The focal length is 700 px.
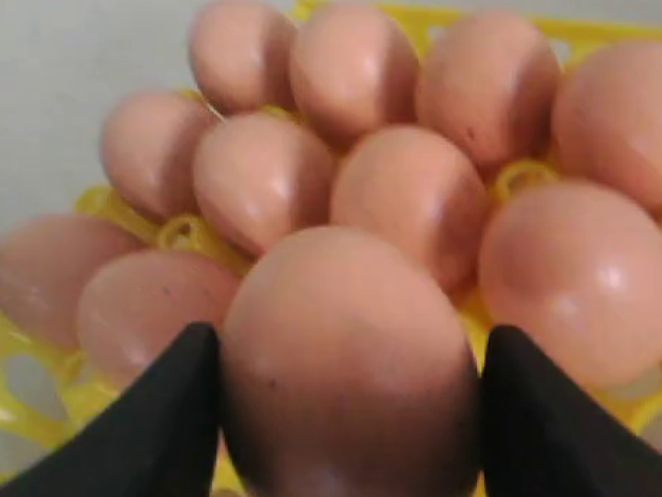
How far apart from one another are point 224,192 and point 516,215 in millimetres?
81

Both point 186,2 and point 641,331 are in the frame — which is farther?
point 186,2

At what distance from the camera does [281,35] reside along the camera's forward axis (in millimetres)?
238

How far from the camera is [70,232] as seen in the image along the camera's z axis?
0.699 ft

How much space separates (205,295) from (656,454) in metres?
0.122

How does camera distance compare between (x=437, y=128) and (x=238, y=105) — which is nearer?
(x=437, y=128)

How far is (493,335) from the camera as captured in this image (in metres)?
0.114

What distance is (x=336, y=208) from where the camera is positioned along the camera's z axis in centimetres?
16.8

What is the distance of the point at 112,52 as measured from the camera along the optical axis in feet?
1.304

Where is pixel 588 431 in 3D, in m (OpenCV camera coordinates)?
(0.030, 0.022, 0.085)

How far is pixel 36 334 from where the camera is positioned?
214 millimetres

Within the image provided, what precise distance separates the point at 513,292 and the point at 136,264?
0.096 metres

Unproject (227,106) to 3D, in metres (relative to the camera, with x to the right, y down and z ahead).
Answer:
(-0.036, -0.049, 0.243)

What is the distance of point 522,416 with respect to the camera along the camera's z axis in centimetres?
9.7

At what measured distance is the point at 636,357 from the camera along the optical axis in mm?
137

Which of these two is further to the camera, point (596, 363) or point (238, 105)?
point (238, 105)

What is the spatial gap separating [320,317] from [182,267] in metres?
0.089

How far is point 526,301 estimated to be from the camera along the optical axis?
0.137 m

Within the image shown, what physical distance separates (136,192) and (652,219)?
0.491 feet

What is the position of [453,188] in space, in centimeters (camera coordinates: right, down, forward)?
(2.8, -1.4, 16.1)

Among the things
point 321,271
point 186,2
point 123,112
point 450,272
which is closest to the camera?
point 321,271

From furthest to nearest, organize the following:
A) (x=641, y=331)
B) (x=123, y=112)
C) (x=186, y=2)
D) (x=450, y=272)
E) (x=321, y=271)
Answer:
(x=186, y=2), (x=123, y=112), (x=450, y=272), (x=641, y=331), (x=321, y=271)

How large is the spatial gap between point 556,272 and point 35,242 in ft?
0.490
